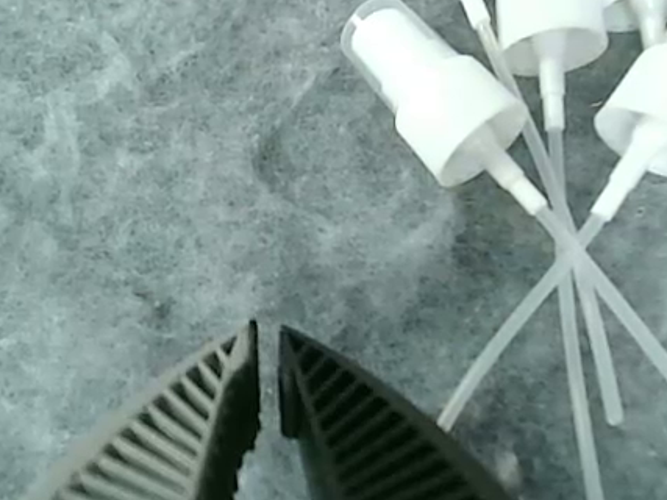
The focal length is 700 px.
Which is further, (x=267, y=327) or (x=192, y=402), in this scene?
(x=267, y=327)

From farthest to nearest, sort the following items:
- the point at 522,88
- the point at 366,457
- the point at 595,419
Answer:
the point at 522,88 > the point at 595,419 > the point at 366,457

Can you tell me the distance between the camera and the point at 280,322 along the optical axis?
15.0 centimetres

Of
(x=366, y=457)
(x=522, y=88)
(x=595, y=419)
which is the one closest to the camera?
(x=366, y=457)

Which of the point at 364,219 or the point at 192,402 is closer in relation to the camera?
the point at 192,402

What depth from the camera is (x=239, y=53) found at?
0.166 meters

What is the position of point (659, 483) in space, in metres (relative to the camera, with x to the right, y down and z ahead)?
(0.064, 0.046, 0.137)

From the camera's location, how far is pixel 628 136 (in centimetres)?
14.4

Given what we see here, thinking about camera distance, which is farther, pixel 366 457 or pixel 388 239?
pixel 388 239

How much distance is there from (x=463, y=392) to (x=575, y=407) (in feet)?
0.074

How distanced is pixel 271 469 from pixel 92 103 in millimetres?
92

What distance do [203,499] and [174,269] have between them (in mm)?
72

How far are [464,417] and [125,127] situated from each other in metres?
0.099

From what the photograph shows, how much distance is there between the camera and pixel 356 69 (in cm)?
16.4

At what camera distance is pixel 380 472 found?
0.096m

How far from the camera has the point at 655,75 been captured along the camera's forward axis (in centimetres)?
13.4

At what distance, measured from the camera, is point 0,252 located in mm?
158

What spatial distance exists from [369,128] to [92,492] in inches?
3.90

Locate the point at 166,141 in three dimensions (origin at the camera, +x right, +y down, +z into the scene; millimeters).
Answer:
(-38, -25, 162)

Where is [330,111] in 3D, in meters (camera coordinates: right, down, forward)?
(-0.001, -0.031, 0.161)

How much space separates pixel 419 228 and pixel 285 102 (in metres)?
0.043

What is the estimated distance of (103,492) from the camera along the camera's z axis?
9.0 cm

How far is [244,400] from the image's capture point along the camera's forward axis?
12.0 centimetres
